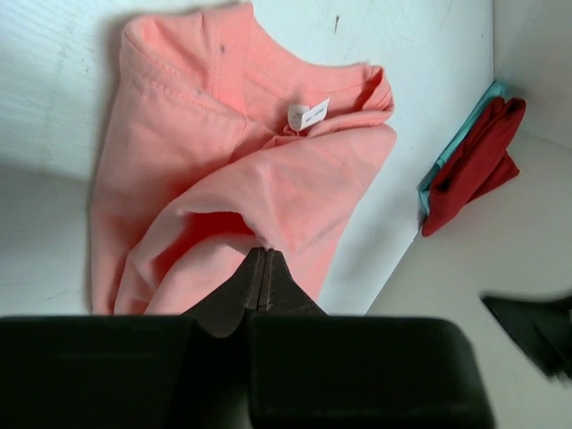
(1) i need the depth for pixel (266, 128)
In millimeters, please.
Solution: 225 millimeters.
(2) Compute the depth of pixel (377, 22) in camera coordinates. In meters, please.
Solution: 0.266 meters.
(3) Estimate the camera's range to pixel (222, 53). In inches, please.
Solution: 6.9 inches.
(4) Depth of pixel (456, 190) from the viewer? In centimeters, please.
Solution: 57.6 centimeters.
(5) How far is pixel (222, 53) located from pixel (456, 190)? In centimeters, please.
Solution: 51.5 centimeters.
